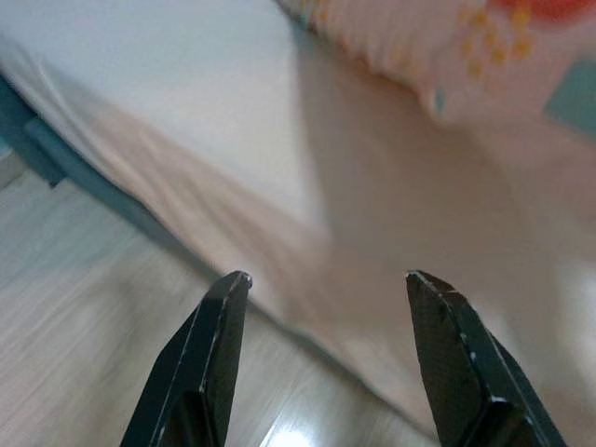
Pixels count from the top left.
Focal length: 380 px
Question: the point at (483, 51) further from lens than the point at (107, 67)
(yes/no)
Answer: no

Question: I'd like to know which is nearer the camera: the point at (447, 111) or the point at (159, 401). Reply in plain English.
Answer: That's the point at (159, 401).

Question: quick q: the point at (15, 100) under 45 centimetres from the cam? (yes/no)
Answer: no

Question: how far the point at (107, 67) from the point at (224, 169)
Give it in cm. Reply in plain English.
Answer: 18.9 centimetres

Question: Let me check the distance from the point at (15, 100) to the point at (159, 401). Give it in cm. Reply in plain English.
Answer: It's about 69.6 centimetres.

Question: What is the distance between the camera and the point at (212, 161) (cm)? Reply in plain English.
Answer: Depth: 39.9 centimetres.

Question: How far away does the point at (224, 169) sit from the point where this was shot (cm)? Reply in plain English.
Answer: That's 39.7 centimetres.

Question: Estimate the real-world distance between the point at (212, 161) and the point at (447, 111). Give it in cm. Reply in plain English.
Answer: 24.6 centimetres or so.

